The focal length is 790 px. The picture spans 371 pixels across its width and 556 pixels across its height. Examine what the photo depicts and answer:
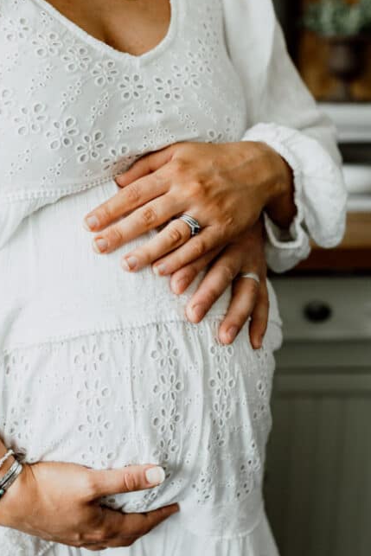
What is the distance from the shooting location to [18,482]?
738 millimetres

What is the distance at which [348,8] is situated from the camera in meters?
1.76

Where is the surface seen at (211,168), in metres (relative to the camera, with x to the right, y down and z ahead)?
(0.03, -0.12, 0.86)

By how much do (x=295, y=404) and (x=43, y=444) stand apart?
2.71 feet

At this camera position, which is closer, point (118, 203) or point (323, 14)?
point (118, 203)

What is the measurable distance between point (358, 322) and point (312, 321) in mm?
85

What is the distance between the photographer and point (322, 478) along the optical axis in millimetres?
1569

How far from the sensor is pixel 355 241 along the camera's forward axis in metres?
1.38

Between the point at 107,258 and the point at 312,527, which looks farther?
the point at 312,527

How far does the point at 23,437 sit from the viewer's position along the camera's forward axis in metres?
0.77

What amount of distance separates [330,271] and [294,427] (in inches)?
12.5

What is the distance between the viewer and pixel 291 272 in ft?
4.63

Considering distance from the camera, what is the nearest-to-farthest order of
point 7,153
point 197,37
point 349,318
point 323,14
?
point 7,153
point 197,37
point 349,318
point 323,14

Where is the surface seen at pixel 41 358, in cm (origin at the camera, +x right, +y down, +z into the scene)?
(-14, 8, 76)

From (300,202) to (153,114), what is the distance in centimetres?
24

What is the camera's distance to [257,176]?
906 millimetres

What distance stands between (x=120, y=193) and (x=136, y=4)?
252 mm

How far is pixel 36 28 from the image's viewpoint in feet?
2.54

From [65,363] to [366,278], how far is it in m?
0.82

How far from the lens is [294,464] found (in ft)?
5.10

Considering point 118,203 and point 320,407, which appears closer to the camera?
point 118,203

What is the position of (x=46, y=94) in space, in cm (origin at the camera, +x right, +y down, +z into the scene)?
(-13, -18, 76)

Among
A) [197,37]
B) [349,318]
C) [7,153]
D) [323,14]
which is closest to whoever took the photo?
[7,153]
